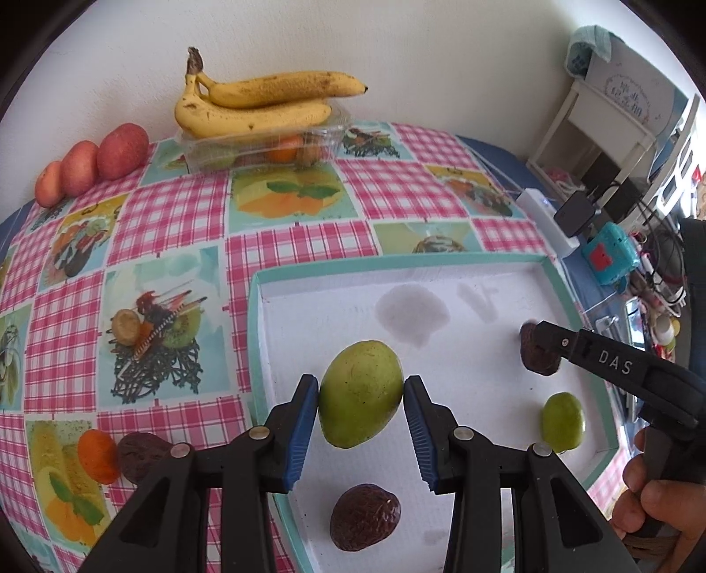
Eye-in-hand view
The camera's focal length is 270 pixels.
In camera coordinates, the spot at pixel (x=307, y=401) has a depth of 0.095 m.
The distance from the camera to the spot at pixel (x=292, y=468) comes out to 0.066 m.
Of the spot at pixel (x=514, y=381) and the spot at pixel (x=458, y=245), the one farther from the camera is the spot at pixel (x=458, y=245).
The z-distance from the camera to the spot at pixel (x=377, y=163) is 0.301 m.
